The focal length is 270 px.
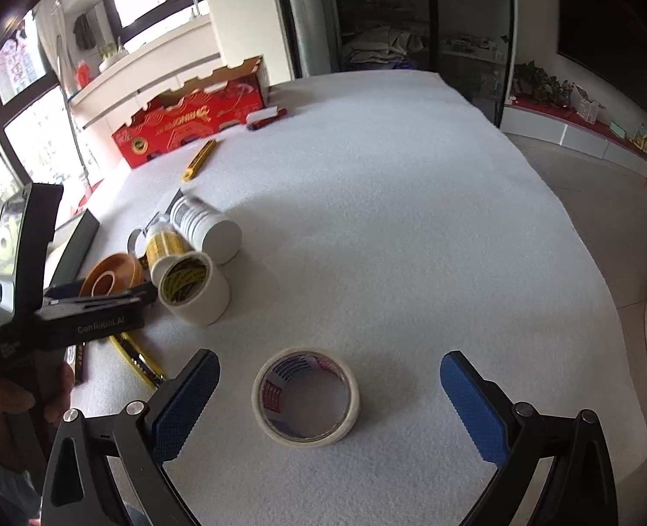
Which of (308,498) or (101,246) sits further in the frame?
(101,246)

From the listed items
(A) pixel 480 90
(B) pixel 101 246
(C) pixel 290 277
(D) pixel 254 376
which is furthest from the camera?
(A) pixel 480 90

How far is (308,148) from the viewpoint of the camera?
305 mm

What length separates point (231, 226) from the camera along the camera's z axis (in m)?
0.197

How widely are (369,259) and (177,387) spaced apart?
15.3 centimetres

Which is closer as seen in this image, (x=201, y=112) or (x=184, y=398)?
(x=184, y=398)

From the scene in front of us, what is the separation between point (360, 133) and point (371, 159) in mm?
66

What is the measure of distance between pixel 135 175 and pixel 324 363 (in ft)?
1.535

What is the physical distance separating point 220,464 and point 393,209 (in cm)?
23.3

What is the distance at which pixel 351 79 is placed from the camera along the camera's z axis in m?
0.481

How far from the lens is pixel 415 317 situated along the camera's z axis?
6.39 inches

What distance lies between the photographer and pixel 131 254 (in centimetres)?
20.5

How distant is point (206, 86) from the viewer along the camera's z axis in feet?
1.616

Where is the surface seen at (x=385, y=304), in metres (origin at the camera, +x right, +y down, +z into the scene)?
(0.041, 0.027, 0.171)

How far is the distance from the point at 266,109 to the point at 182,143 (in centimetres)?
16.4

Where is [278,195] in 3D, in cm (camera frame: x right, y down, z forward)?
(-4.5, -6.7, 25.5)

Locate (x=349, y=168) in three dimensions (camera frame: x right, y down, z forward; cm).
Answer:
(2.7, -10.0, 26.7)

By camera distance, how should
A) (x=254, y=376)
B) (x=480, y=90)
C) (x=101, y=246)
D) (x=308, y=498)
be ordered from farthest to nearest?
(x=480, y=90), (x=101, y=246), (x=254, y=376), (x=308, y=498)

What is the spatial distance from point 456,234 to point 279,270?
0.473 ft

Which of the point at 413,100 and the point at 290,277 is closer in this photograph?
the point at 290,277

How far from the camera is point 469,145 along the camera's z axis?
0.279m

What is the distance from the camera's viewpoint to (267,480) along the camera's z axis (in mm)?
111

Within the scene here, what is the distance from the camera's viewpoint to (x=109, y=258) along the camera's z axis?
204mm
